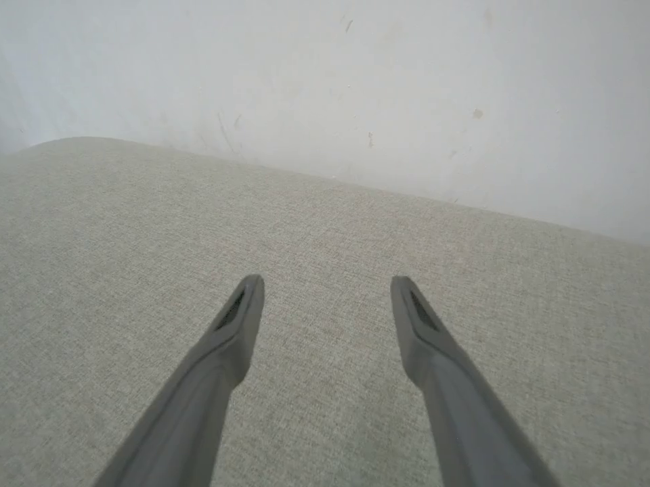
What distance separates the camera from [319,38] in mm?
391

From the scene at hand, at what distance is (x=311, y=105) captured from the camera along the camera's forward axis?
1.479 feet

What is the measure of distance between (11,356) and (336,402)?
174 millimetres

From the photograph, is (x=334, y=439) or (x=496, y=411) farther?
(x=334, y=439)

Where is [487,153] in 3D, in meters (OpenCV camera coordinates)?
(0.186, -0.102, 0.376)

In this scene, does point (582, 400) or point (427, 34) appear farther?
point (427, 34)

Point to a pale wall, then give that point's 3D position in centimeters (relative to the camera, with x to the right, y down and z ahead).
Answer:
(370, 81), at (5.4, -19.2, 39.2)

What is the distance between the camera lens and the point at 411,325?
0.084 meters

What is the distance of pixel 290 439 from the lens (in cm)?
13.6

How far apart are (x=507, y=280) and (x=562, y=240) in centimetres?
8.1

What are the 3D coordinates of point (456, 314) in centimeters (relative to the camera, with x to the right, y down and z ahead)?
(7.4, 4.0, 18.6)

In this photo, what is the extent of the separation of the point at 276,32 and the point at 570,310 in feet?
1.402

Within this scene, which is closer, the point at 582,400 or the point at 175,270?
the point at 582,400

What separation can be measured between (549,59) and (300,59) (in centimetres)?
27.5

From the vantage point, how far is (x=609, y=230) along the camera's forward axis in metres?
0.355

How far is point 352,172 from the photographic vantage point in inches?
19.06

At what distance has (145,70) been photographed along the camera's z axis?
56.9 centimetres

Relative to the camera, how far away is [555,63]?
0.295m
